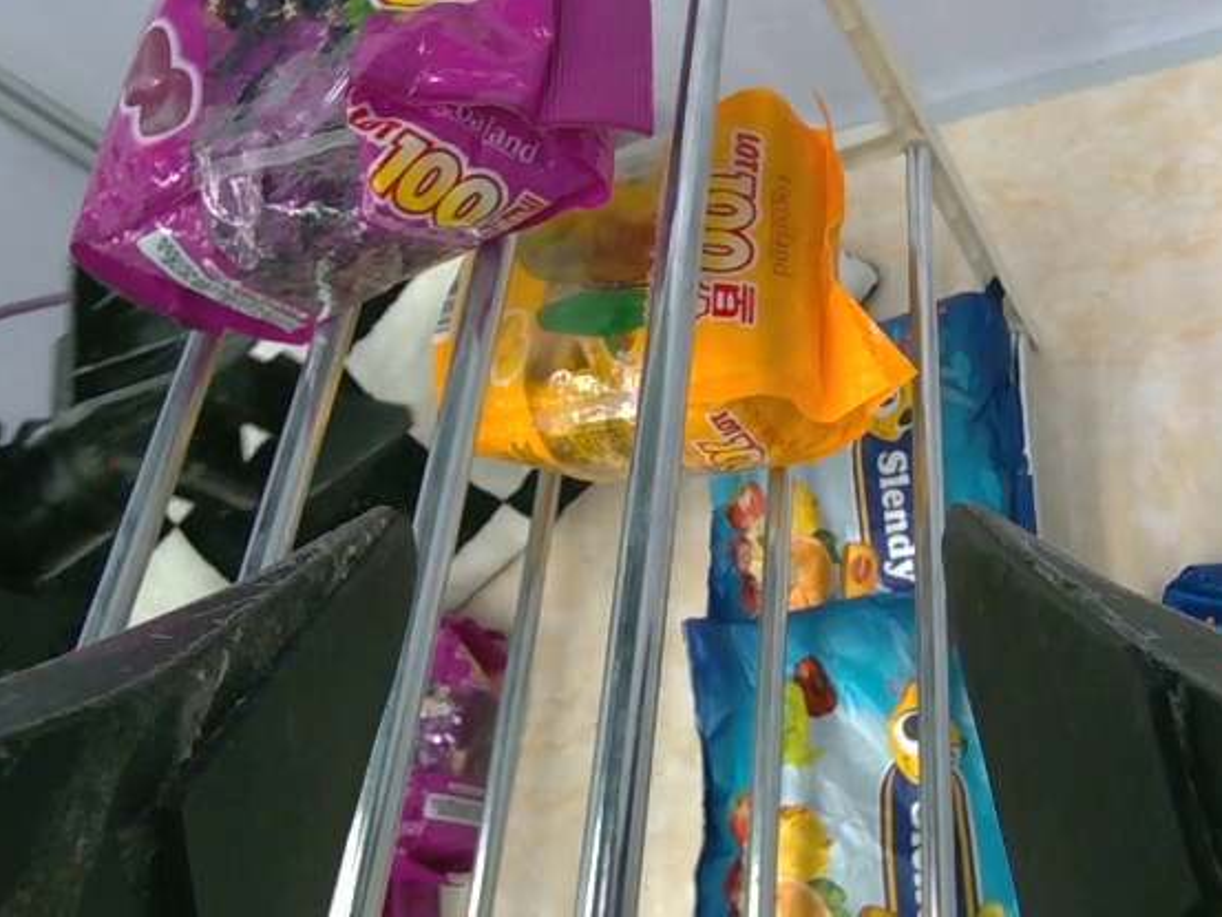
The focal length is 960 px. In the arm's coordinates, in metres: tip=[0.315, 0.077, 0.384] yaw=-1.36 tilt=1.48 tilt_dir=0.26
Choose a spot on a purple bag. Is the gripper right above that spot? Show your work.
Purple bag: pixel (387, 82)
Spot straight below the gripper: (1110, 851)
Offset right in the picture ≈ -0.051 m
Offset up in the picture ≈ 0.100 m
Picture right, in the arm's axes = (cos(yaw), sin(yaw)) = (cos(-1.36), sin(-1.36)) = (0.209, -0.978)
Picture up, in the arm's axes = (-sin(yaw), cos(yaw)) = (0.978, 0.209)
Move = offset right × picture right + offset up × picture up = -0.051 × (0.209, -0.978) + 0.100 × (0.978, 0.209) = (0.087, 0.071) m
Goal = tip + move = (0.315, 0.077) + (0.087, 0.071) = (0.402, 0.148) m
Length of the move = √(0.087² + 0.071²) = 0.112 m
Lined up (within 0.02 m)? 0.112 ≥ 0.02, so no
